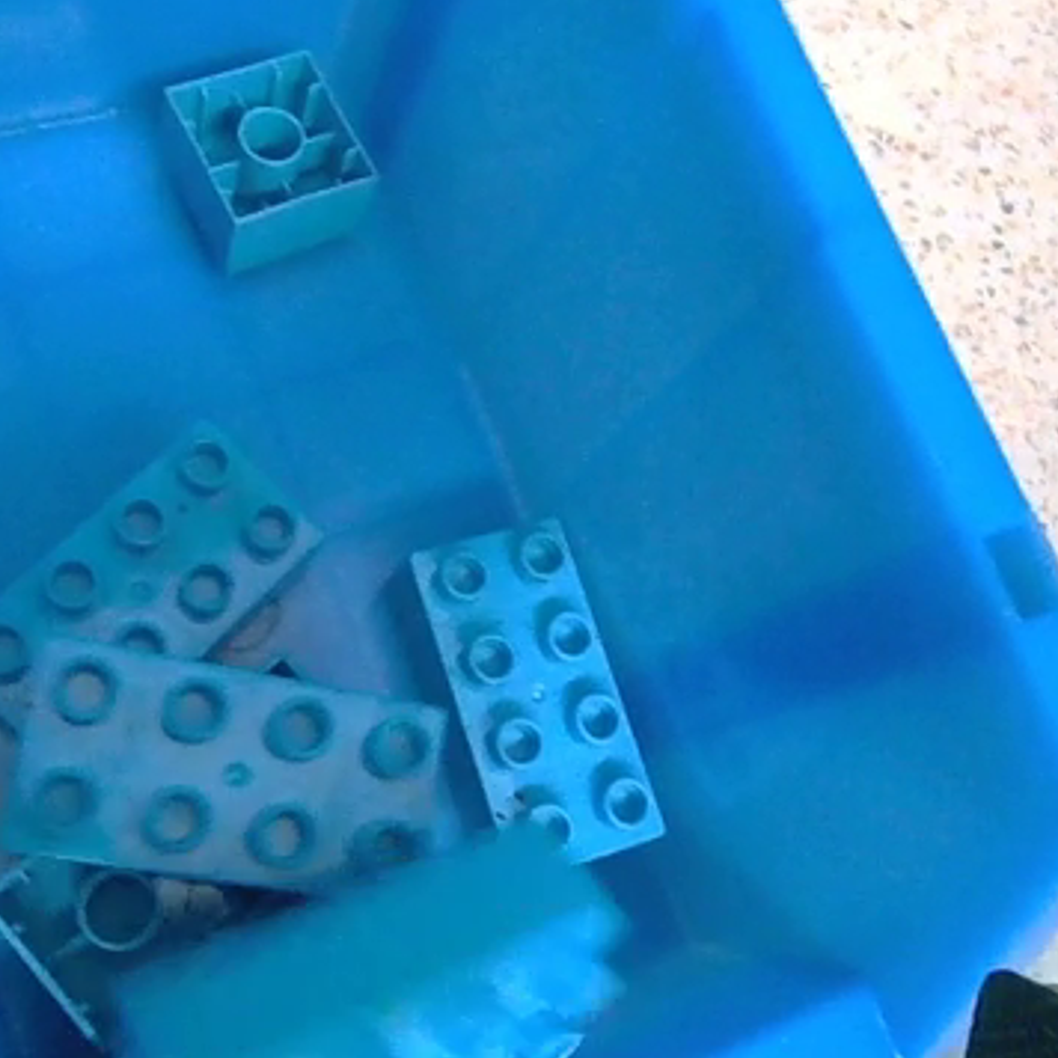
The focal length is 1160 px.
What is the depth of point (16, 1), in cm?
20.9
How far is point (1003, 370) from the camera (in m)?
0.29
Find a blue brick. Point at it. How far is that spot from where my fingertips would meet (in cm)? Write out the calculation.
Where the fingertips would meet: at (416, 1041), depth: about 9.3 cm
Blue brick: at (515, 634), depth: about 21.7 cm
Forward = object depth - fingertip depth = 21.7 - 9.3 = 12.4 cm
Right of the fingertips: about 2.0 cm
Down from the fingertips: about -3.1 cm
Straight-line distance = sqrt(forward^2 + right^2 + down^2) = sqrt(12.4^2 + 2.0^2 + (-3.1)^2) = 12.9 cm
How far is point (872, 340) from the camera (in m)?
0.14
